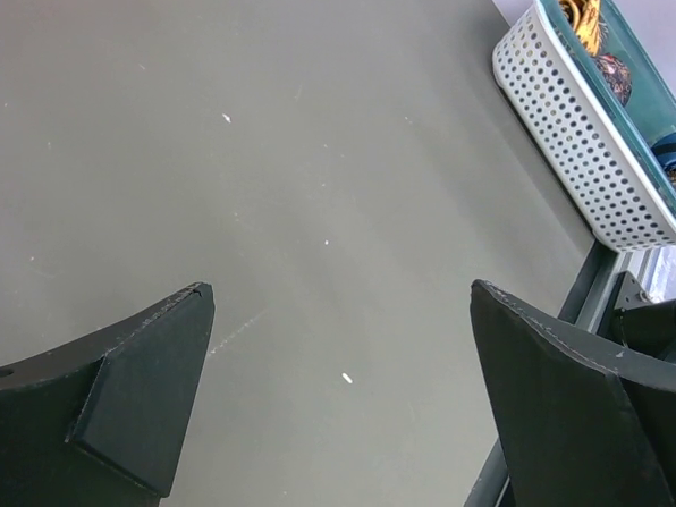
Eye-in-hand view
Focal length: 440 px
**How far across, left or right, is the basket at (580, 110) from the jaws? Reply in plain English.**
The horizontal offset in the image from the tool tip to the basket at (580, 110) is 0.258 meters to the right.

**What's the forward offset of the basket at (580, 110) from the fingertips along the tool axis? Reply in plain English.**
The basket at (580, 110) lies ahead of the gripper tips, along the gripper axis, by 0.329 meters.

